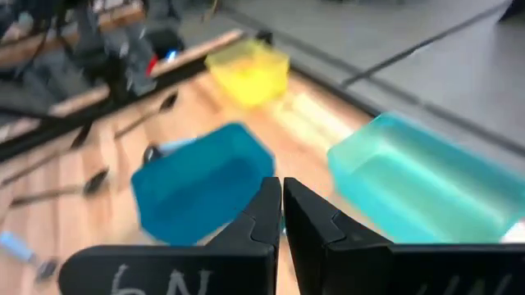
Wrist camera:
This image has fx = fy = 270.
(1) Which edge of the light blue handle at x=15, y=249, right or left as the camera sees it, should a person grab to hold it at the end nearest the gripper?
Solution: Right.
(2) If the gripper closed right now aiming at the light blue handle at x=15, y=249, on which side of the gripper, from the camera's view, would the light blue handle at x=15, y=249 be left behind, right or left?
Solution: Left.
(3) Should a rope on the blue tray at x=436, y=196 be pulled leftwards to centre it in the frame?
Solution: Yes.
